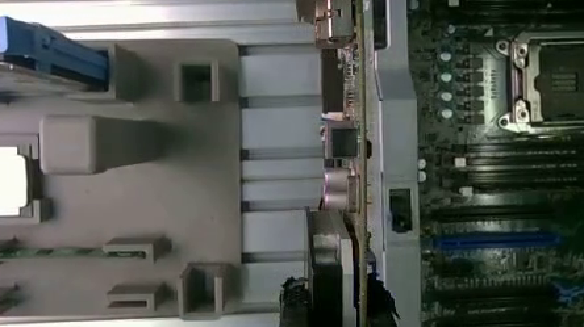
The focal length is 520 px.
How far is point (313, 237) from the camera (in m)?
0.14
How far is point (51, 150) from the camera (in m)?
0.25
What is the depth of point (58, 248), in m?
0.38
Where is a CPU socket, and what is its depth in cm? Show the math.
Location: (564, 84)
Opposite edges: (562, 31), (565, 132)
Size in pixels = √((565 - 562)² + (132 - 31)²) = 101 px
Physical size ≈ 7.5 cm
Distance = focal length × physical size / size in pixels = 520 × 7.5 / 101 = 38.6 cm
